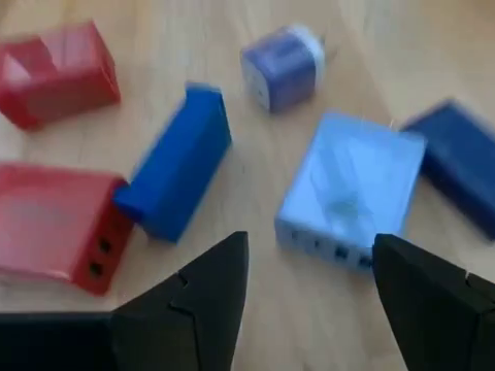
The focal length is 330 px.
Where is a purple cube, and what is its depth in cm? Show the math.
Location: (285, 64)
Endpoints: (247, 87), (323, 49)
Size in pixels = √((323 - 247)² + (87 - 49)²) = 85 px
Actual size ≈ 4.3 cm
Distance = focal length · actual size / size in pixels = 330 · 4.3 / 85 = 16.7 cm
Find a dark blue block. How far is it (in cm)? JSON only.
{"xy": [482, 166], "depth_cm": 14.0}
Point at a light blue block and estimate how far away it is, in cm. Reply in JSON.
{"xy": [353, 191], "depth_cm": 12.5}
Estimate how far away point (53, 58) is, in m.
0.173
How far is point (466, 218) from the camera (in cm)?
14.5
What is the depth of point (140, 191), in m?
0.119
